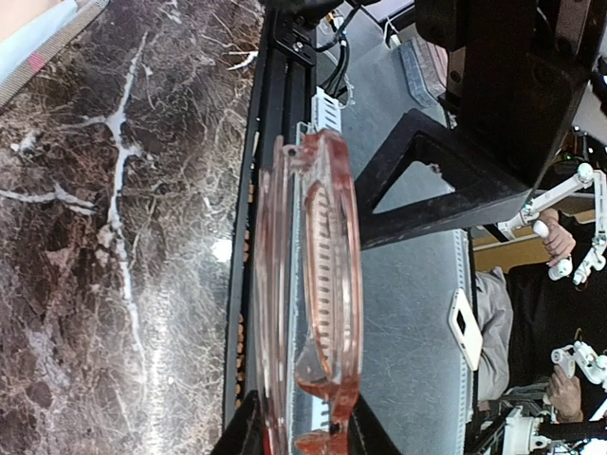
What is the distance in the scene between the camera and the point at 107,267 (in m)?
0.182

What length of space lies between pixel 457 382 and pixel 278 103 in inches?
20.28

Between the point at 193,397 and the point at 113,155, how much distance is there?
0.177 metres

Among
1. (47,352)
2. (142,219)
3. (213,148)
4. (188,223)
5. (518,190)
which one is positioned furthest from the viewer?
(213,148)

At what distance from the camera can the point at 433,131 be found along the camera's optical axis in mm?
131

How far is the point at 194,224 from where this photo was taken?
23.3 centimetres

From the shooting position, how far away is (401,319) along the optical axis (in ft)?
1.256

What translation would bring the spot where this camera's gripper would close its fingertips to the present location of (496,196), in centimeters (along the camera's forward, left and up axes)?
(1.5, -7.4, 6.6)

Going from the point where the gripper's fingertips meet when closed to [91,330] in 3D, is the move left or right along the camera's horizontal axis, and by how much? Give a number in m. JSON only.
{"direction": "left", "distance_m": 0.127}

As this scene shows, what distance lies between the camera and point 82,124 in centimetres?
18.4

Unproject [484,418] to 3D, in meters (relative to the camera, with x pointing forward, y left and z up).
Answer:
(0.606, -0.458, -0.461)

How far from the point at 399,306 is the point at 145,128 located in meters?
0.341

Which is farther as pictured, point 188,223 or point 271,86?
point 271,86

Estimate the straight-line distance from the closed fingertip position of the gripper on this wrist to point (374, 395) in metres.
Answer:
0.274

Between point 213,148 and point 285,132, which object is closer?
point 213,148

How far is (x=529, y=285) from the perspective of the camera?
755mm

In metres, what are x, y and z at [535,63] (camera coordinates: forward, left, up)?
(0.075, -0.076, 0.053)

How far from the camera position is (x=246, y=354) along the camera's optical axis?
23.7cm

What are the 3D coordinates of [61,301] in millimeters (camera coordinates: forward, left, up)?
(157, 140, -44)

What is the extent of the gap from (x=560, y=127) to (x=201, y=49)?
29.2cm

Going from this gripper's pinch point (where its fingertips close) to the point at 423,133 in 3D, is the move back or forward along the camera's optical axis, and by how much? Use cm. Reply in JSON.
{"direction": "forward", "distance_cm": 4.0}

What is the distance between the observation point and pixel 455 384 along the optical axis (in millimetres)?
464

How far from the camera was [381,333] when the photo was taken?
34.8 centimetres

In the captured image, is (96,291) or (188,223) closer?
(96,291)

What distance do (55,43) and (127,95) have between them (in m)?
0.081

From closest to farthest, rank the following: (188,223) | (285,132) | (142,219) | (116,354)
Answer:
1. (116,354)
2. (142,219)
3. (188,223)
4. (285,132)

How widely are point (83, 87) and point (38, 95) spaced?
1.40 inches
